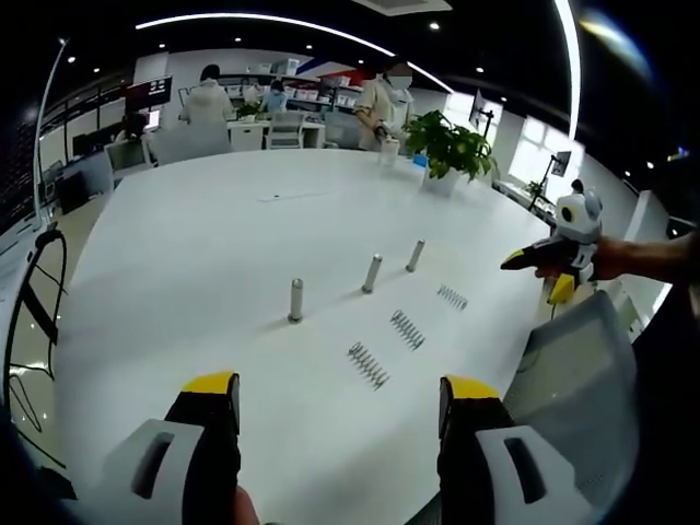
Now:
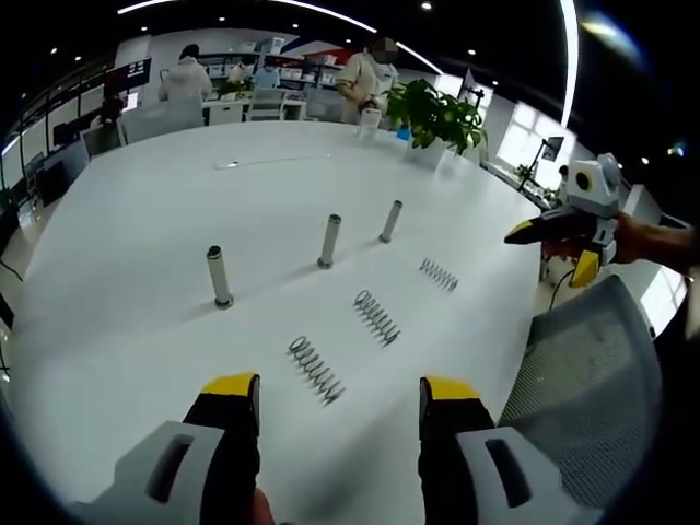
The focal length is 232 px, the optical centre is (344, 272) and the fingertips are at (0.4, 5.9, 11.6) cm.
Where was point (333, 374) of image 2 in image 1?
[380, 367]
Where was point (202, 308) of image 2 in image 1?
[275, 324]
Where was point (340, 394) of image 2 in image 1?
[385, 382]
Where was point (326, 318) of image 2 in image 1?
[372, 330]
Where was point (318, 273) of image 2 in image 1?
[362, 297]
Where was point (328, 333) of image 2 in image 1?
[374, 340]
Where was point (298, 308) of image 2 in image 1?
[350, 323]
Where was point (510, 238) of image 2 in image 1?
[505, 265]
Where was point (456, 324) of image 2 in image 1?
[466, 335]
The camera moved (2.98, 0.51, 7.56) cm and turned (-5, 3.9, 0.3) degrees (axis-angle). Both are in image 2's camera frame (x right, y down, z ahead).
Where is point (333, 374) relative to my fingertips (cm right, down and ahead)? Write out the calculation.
Same point in image 1: (380, 367)
Lens distortion: too large to triangulate
Depth ≈ 16.2 cm
Right of the camera ≈ -0.8 cm
Down from the camera ≈ 7.6 cm
Offset = (right, down, depth) − fingertips = (-0.8, 7.6, 16.2) − (0.4, 5.9, 11.6) = (-1.2, 1.7, 4.6) cm
If I closed now, would that point be between the fingertips? no
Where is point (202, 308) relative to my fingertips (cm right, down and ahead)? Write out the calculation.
Same point in image 1: (275, 324)
Lens distortion: too large to triangulate
Depth ≈ 17.2 cm
Right of the camera ≈ -12.3 cm
Down from the camera ≈ 3.1 cm
Offset = (right, down, depth) − fingertips = (-12.3, 3.1, 17.2) − (0.4, 5.9, 11.6) = (-12.7, -2.8, 5.6) cm
If I closed now, would that point be between the fingertips? no
